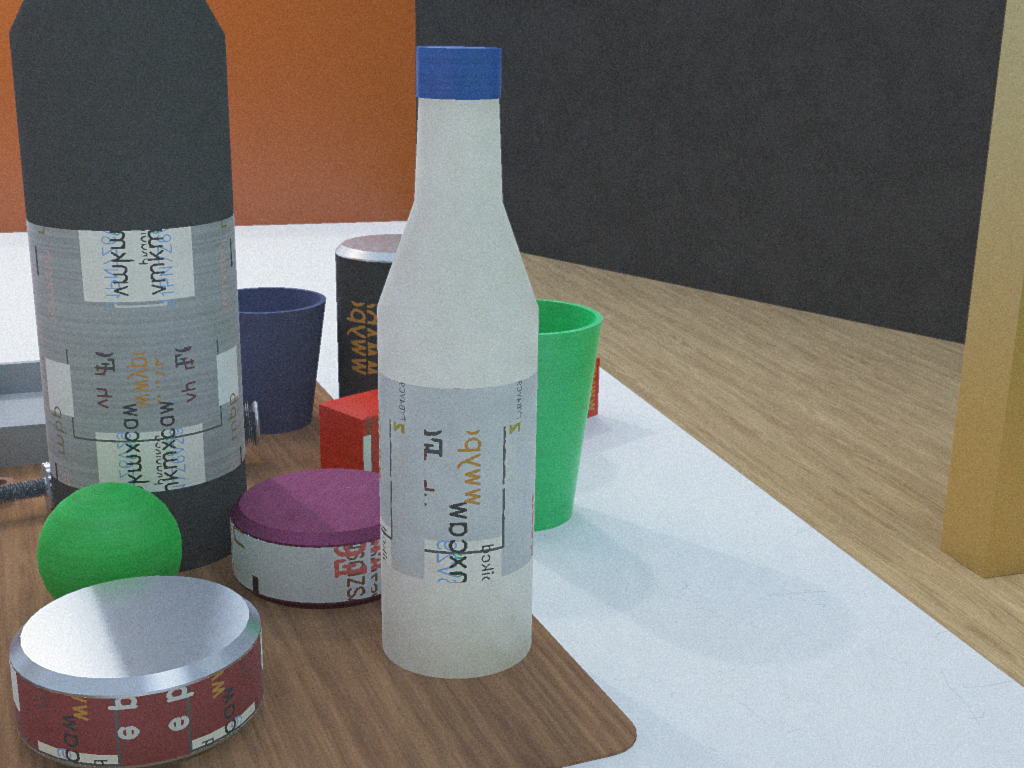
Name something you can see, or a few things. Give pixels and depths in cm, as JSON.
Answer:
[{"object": "ball", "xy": [107, 538], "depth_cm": 48.3}]

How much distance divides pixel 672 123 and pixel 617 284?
2.091 ft

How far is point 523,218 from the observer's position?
210.22 inches

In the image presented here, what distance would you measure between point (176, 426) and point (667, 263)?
434.6 cm

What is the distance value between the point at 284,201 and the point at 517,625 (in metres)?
1.099

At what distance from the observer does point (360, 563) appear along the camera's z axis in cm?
51.9

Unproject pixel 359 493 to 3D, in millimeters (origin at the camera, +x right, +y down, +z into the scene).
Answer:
(-69, 49, 558)

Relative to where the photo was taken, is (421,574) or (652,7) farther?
(652,7)

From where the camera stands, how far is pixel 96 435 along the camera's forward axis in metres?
0.534

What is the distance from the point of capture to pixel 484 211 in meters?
0.438

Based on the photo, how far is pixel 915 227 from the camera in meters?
4.000

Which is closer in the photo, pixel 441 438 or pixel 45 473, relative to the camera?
pixel 441 438

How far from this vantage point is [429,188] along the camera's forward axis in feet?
1.432

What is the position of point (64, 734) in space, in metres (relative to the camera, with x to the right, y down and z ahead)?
(-0.146, 0.114, 0.403)

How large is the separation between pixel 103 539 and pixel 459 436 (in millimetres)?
152

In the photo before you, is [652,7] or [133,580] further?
[652,7]

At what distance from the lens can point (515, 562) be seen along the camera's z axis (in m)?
0.469

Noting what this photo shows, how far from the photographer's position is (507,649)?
47.6cm
